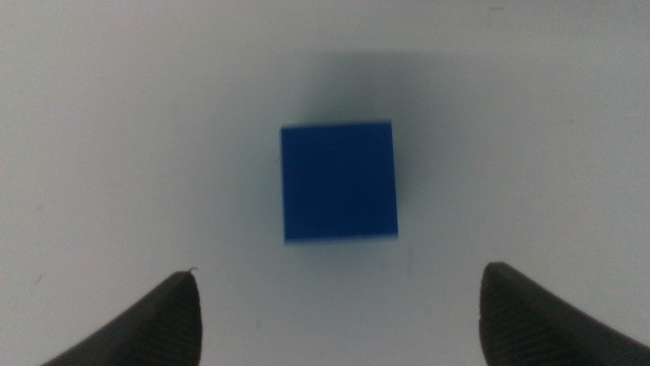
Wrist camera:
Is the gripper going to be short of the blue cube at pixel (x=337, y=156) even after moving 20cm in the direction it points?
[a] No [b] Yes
a
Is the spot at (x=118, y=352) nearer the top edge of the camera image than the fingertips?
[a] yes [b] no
b
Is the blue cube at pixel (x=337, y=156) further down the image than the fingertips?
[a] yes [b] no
b
